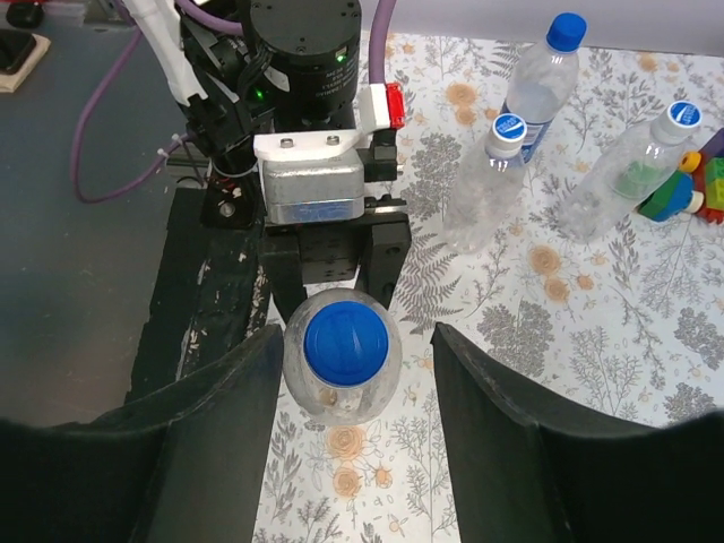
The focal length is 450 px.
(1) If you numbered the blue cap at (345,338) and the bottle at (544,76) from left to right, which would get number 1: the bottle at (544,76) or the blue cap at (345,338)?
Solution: the blue cap
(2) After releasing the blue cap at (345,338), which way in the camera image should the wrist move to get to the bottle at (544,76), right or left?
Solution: right
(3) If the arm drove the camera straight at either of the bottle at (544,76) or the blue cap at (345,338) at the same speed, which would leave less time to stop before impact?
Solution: the blue cap
